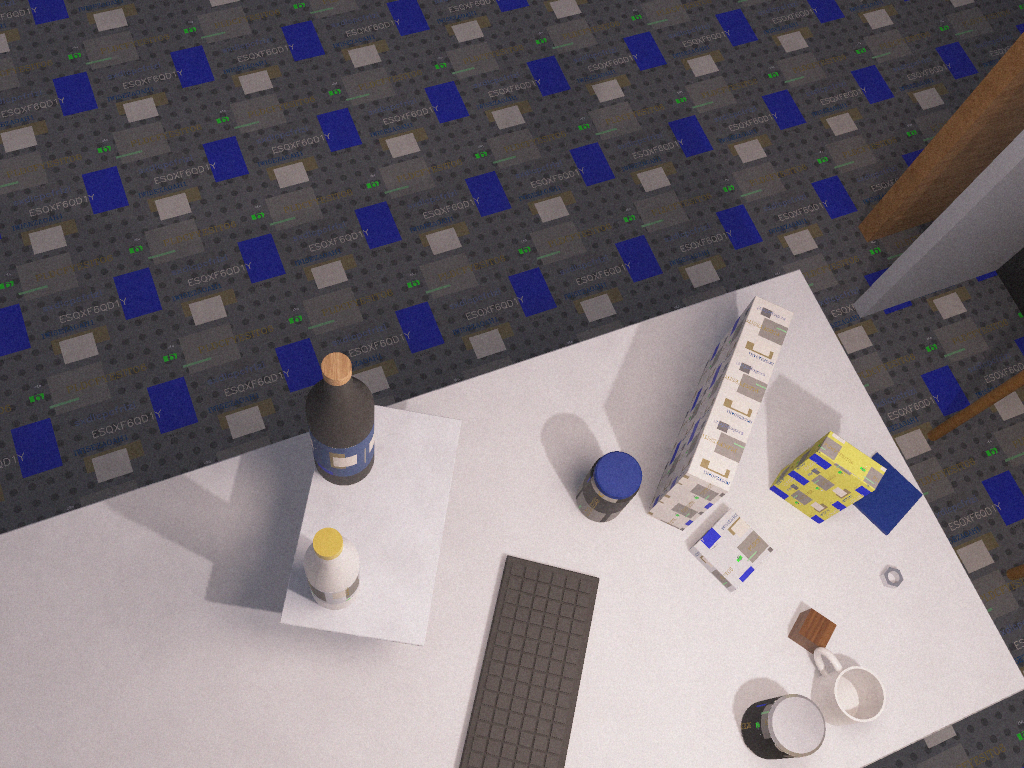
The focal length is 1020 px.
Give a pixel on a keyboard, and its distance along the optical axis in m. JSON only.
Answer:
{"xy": [531, 668], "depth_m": 1.326}

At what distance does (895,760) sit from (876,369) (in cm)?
95.8

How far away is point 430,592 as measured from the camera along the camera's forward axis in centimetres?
125.2

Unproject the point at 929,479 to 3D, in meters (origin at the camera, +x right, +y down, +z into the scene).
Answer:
(1.044, 0.239, 2.546)

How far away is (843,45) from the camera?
9.984 ft

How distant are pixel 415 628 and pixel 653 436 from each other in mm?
467

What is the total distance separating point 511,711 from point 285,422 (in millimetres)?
1254

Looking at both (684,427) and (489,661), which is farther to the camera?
(684,427)

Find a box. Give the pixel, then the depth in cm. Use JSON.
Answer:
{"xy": [730, 550], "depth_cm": 140.9}

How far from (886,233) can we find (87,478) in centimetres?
213.1

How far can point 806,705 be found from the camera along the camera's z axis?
1260mm

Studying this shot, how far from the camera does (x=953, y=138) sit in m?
2.36

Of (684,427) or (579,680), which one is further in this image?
(684,427)

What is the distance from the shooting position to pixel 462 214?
8.736 feet

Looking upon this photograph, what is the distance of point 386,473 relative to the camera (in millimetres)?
1301

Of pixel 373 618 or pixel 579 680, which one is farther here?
pixel 579 680

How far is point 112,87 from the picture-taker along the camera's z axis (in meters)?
2.67

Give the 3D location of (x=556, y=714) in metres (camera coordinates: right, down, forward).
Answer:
(0.057, 0.425, 1.309)

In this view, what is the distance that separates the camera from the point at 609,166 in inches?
109.31
